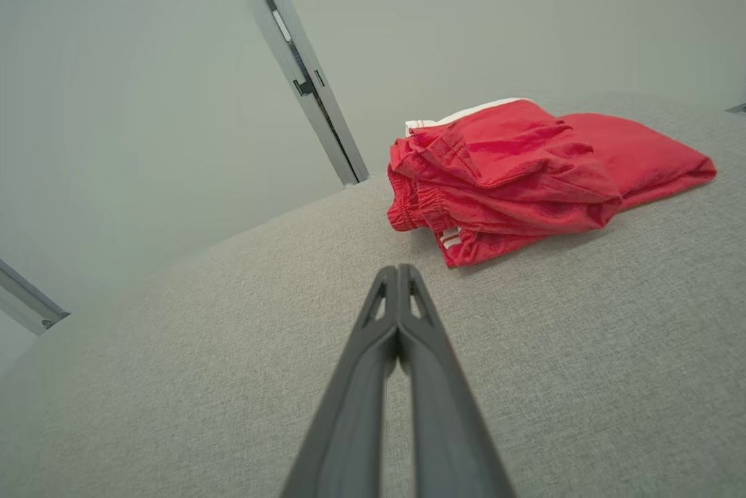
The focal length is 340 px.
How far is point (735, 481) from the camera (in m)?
0.14
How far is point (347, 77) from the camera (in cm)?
75.3
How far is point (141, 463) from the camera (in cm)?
25.4
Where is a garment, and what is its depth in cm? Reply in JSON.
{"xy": [513, 175], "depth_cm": 23.3}
